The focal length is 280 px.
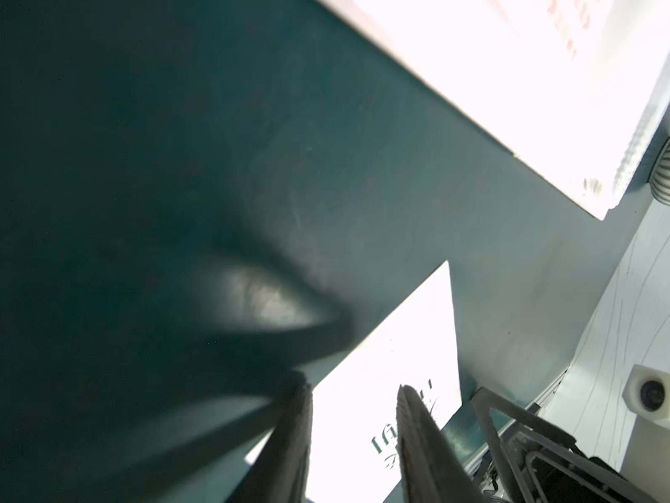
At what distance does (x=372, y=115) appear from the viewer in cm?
6.8

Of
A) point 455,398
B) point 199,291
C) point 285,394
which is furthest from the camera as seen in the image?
point 455,398

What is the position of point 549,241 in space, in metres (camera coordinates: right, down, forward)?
(0.151, -0.007, 0.186)

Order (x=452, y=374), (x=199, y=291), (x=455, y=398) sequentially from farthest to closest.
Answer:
1. (x=455, y=398)
2. (x=452, y=374)
3. (x=199, y=291)

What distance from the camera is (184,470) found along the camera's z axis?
8.3 cm

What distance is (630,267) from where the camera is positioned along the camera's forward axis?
0.494 m

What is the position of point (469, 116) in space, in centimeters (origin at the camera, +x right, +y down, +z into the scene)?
(4.3, -4.0, 8.5)

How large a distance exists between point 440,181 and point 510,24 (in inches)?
1.77

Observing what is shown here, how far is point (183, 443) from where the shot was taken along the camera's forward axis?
0.080 m

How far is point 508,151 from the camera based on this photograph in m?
0.106

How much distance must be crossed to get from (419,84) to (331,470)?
14.6cm

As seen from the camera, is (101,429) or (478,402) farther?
(478,402)

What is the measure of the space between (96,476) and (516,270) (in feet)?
0.662

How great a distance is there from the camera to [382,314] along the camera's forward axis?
0.352 feet

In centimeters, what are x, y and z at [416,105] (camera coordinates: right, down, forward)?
(2.2, -3.7, 7.3)

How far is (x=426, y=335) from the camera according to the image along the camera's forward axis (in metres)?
0.134

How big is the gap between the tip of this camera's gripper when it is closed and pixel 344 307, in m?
0.031

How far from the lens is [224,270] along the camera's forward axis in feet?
0.219

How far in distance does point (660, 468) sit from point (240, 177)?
29.4cm

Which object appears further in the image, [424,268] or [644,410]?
[644,410]

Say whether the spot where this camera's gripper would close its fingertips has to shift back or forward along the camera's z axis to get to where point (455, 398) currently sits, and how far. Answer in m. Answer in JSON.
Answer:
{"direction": "forward", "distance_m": 0.100}

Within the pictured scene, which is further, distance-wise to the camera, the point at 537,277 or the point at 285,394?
the point at 537,277

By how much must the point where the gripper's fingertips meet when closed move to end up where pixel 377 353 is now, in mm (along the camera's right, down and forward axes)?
(10, -9, 19)

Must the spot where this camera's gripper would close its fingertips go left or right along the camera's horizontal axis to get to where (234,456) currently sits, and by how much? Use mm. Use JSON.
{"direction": "left", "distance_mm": 39}

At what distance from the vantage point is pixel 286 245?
0.073m

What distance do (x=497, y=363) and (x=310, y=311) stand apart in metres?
0.216

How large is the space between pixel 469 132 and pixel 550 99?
0.156ft
